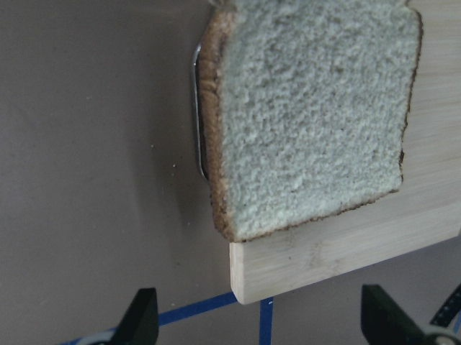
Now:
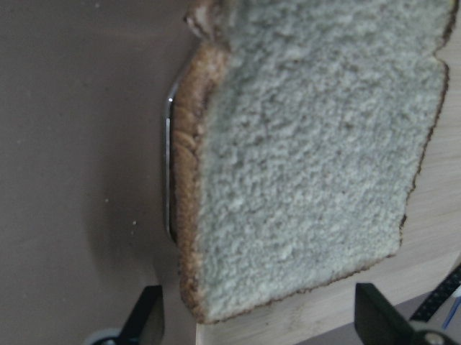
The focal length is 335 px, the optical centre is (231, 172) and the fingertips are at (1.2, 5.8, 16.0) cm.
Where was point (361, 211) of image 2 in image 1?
[360, 147]
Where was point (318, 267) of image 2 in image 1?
[327, 198]
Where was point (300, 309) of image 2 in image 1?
[319, 246]
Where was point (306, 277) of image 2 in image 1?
[317, 206]
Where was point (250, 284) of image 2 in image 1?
[269, 210]
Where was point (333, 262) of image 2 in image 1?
[340, 194]
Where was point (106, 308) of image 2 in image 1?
[155, 240]
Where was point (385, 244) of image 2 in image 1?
[388, 179]
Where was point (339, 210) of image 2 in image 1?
[340, 145]
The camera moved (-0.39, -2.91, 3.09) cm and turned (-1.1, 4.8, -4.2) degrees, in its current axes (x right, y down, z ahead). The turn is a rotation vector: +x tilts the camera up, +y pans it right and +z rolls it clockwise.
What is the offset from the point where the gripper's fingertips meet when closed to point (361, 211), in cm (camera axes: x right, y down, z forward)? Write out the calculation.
In image 1: (360, 147)
Lens distortion: small
Without the rotation = (360, 147) rotated by (1.1, -4.8, 4.2) degrees = (331, 150)
Disparity in y = 150 − 211 = -61 px
Pixels from centre = 150 − 172 = -22 px
Depth = (focal length × move down − pixels from centre × move ahead) / disparity = (335 × (-2.91) − (-22) × 3.09) / (-61) = (-974.85 − (-67.98)) / (-61) = -906.87 / (-61) = 14.9 cm
Right of the camera = (x − centre x) × depth / focal length = (361 − 231) × 14.9 / 335 = 5.8 cm
Down from the camera = (y − centre y) × depth / focal length = (211 − 172) × 14.9 / 335 = 1.7 cm
From the fingertips = (right, down, depth) − fingertips = (5.8, 1.7, 14.9) − (1.2, 5.8, 16.0) = (4.6, -4.1, -1.1) cm
Between the fingers? no
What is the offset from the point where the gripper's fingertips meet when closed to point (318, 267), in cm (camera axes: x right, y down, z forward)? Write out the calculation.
In image 1: (327, 198)
Lens distortion: small
Without the rotation = (327, 198) rotated by (1.1, -4.8, 4.2) degrees = (295, 197)
Disparity in y = 197 − 267 = -70 px
Pixels from centre = 197 − 172 = 25 px
Depth = (focal length × move down − pixels from centre × move ahead) / disparity = (335 × (-2.91) − 25 × 3.09) / (-70) = (-974.85 − 77.25) / (-70) = -1052.1 / (-70) = 15.0 cm
Right of the camera = (x − centre x) × depth / focal length = (318 − 231) × 15.0 / 335 = 3.9 cm
Down from the camera = (y − centre y) × depth / focal length = (267 − 172) × 15.0 / 335 = 4.3 cm
From the fingertips = (right, down, depth) − fingertips = (3.9, 4.3, 15.0) − (1.2, 5.8, 16.0) = (2.7, -1.5, -1.0) cm
Between the fingers? maybe
